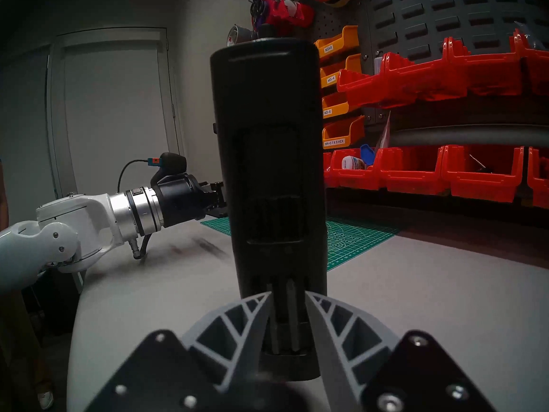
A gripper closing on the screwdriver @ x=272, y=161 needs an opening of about 5.0 centimeters.
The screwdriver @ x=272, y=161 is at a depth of 10.8 centimeters.
